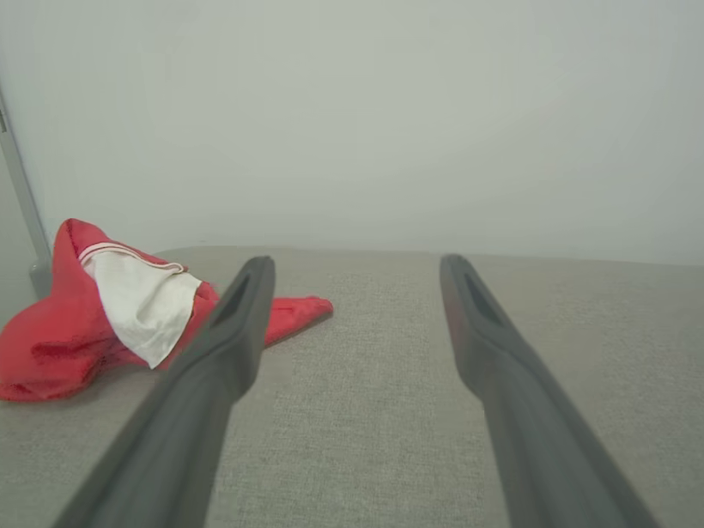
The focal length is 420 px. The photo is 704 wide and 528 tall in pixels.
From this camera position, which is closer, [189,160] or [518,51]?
[518,51]

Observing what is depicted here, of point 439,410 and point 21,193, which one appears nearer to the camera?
point 439,410

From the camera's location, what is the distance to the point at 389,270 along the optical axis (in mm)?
480

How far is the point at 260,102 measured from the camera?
642 mm

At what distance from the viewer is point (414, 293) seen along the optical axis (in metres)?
0.428

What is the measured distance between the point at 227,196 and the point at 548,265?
517mm

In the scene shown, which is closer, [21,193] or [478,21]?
[478,21]

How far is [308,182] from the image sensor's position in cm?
68.8

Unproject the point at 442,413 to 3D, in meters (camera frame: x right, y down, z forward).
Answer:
(0.061, 0.101, 0.287)

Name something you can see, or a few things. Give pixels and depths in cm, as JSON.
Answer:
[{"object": "garment", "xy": [81, 320], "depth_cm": 30.2}]

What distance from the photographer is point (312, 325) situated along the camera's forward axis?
1.252ft

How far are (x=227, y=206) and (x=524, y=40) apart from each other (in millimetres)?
533

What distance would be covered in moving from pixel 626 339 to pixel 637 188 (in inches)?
15.08

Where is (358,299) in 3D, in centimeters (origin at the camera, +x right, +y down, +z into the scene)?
(0.6, 3.5, 41.8)

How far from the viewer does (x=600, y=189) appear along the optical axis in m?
0.624

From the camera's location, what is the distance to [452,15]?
552 mm

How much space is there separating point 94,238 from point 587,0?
649 millimetres

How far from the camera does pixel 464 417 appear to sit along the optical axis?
28.3 cm
